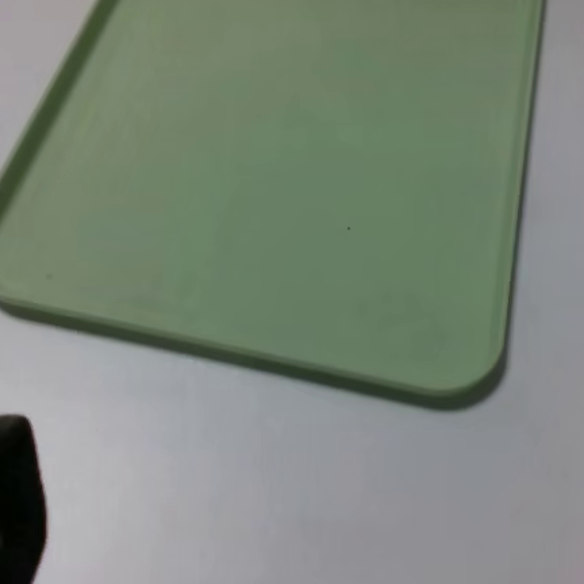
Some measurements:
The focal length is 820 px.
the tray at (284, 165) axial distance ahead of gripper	32.7 cm.
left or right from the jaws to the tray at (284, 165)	Left.
